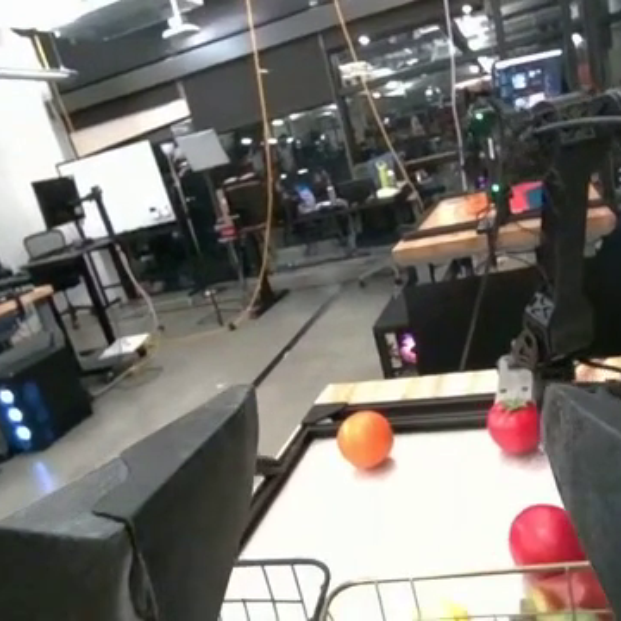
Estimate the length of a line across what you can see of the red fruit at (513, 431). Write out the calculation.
Actual span ≈ 6.0 cm
Edge pixels: (513, 404), (513, 454)
Apparent span = 454 − 404 = 50 px
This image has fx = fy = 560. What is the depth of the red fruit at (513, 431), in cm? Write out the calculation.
Distance = focal length × actual span / apparent span = 560 × 6.0 / 50 = 67.2 cm
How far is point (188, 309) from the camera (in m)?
5.234
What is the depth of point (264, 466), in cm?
76.7
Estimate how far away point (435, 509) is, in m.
0.639
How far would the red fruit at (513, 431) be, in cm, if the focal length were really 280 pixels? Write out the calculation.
Distance = focal length × actual span / apparent span = 280 × 6.0 / 50 = 33.6 cm
